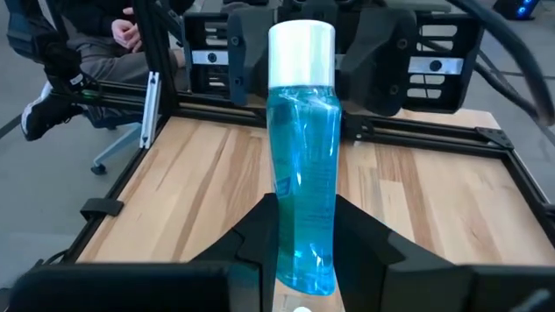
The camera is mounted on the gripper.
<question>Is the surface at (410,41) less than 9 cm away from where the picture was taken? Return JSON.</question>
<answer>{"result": false}</answer>
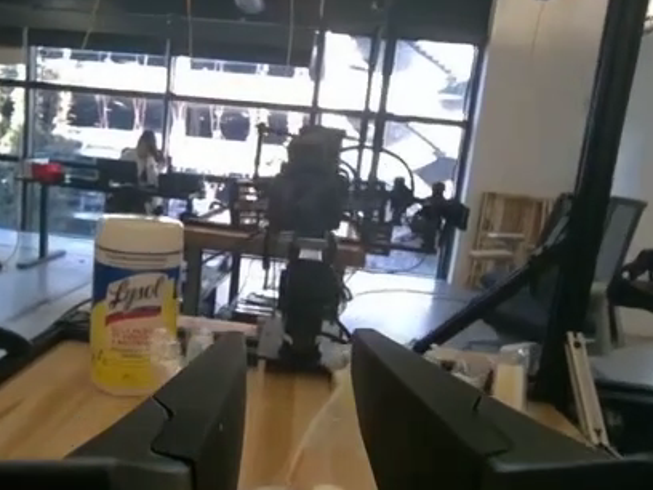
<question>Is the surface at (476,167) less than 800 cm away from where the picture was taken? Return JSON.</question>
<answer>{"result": true}</answer>
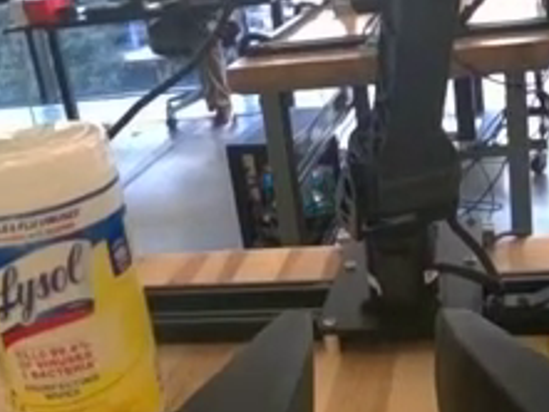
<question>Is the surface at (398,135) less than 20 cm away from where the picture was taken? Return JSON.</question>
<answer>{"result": false}</answer>
